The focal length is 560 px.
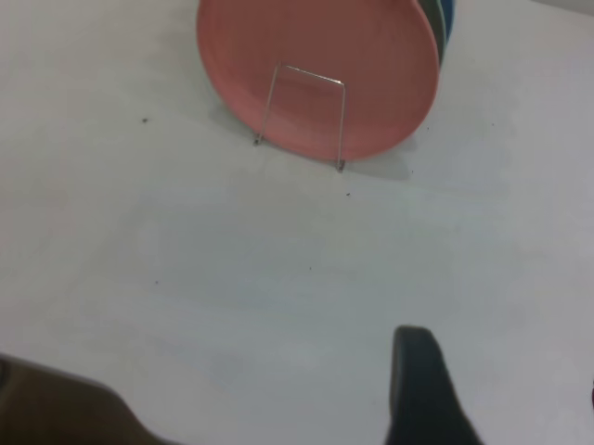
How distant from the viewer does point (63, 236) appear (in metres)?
0.476

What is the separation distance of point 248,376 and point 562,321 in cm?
26.5

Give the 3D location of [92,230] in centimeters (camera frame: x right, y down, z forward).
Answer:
(-17.0, 0.3, 48.2)

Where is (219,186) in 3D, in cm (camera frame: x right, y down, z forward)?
(-6.7, -3.7, 51.7)

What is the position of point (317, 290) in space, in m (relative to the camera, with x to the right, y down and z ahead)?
(0.021, 0.053, 0.470)

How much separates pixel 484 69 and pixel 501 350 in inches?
12.91

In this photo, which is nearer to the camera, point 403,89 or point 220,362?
point 220,362

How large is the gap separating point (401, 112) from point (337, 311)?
0.618ft

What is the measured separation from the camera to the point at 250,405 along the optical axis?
41.6 centimetres

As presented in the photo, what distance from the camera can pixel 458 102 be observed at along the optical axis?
0.599 m

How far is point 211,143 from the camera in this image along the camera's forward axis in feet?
1.781

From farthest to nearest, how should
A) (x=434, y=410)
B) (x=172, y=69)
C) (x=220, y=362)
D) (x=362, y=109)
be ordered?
(x=172, y=69), (x=362, y=109), (x=220, y=362), (x=434, y=410)

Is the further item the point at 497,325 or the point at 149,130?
the point at 149,130

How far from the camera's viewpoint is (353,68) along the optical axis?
505 millimetres

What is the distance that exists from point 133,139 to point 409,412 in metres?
0.491

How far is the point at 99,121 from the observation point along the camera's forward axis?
545 millimetres

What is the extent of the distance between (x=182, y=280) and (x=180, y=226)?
0.172 ft

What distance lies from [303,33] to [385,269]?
0.719 feet

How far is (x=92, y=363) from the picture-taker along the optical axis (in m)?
0.423

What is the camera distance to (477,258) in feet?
1.641

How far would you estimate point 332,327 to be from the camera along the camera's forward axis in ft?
1.488

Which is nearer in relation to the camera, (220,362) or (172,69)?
(220,362)

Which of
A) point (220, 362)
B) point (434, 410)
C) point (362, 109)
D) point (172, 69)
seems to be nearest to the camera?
point (434, 410)
